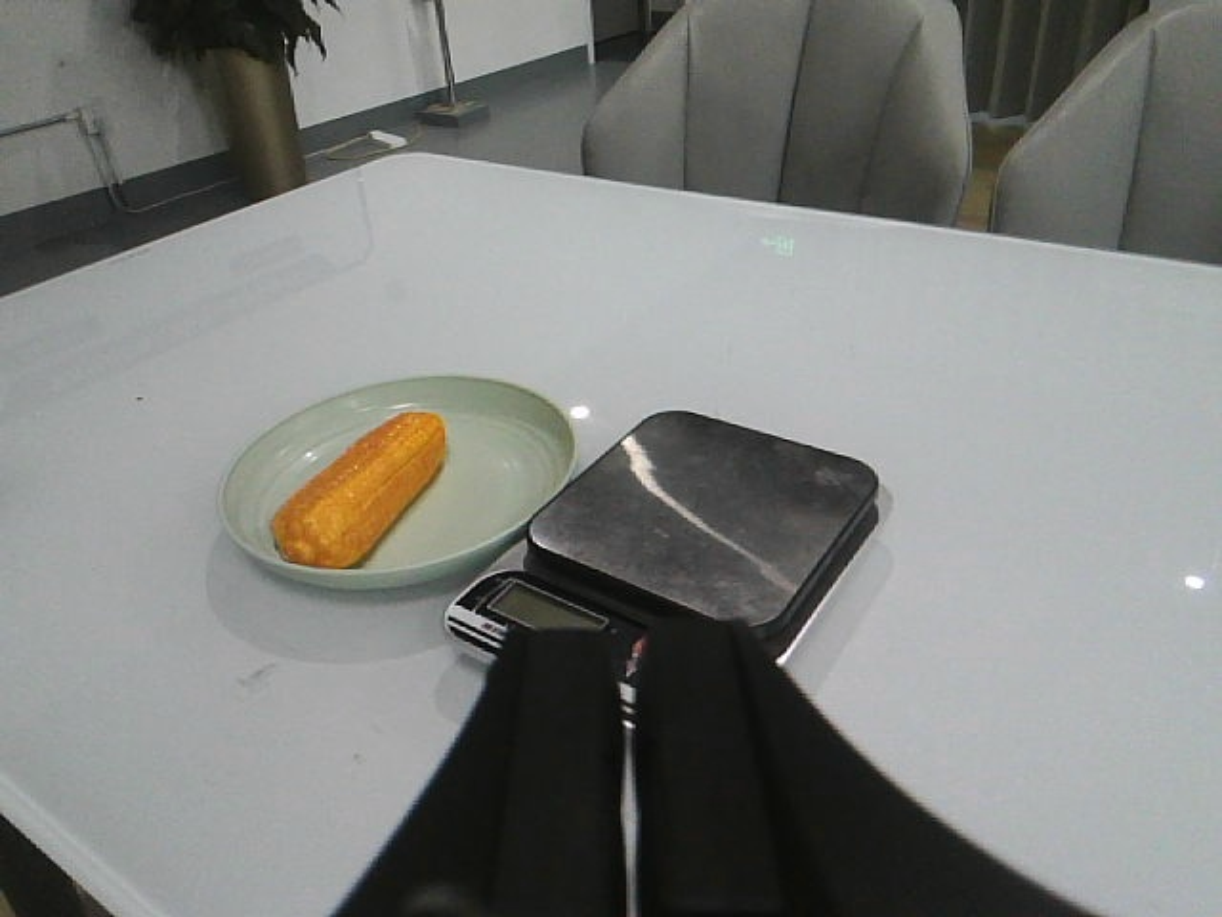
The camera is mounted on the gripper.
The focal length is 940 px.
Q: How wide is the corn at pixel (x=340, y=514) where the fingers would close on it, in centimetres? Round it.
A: 5 centimetres
